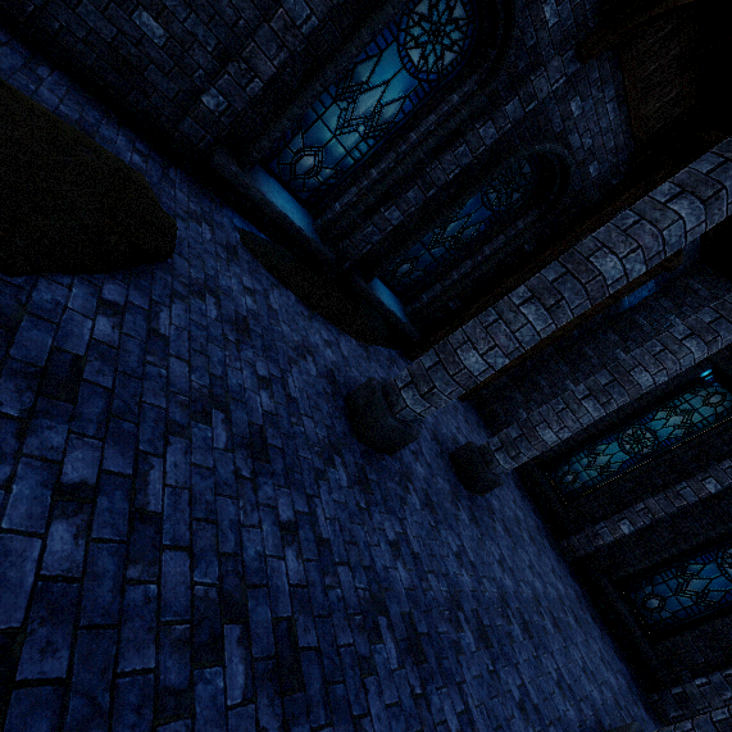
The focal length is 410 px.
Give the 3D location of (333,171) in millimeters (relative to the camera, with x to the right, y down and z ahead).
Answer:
(-533, -3231, 6668)

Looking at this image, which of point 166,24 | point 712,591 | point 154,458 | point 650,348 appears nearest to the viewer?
point 154,458

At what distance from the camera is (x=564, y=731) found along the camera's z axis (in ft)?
15.6

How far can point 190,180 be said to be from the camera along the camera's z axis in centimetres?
561

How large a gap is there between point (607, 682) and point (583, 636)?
669 millimetres

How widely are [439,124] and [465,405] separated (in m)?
7.66

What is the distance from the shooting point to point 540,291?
4.37 metres

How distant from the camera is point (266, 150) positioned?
5713mm

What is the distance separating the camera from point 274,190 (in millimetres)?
6276

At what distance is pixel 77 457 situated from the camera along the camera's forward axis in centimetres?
218

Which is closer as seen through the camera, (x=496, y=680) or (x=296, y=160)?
(x=496, y=680)

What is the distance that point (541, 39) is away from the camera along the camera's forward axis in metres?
5.75

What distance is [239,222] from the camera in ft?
20.1

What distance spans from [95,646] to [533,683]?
16.4ft

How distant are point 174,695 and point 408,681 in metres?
1.97

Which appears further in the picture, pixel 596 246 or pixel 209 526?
pixel 596 246

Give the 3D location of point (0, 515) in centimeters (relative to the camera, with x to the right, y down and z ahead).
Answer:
(-157, 64, 177)

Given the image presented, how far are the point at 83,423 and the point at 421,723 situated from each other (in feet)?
10.2

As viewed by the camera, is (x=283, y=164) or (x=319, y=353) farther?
(x=283, y=164)

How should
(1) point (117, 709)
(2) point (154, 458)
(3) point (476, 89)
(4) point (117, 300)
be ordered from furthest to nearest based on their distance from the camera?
(3) point (476, 89), (4) point (117, 300), (2) point (154, 458), (1) point (117, 709)

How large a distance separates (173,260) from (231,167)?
216cm

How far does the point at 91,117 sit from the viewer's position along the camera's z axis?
4.44m

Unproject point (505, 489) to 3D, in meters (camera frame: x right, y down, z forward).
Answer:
(3.20, 2.81, 9.55)
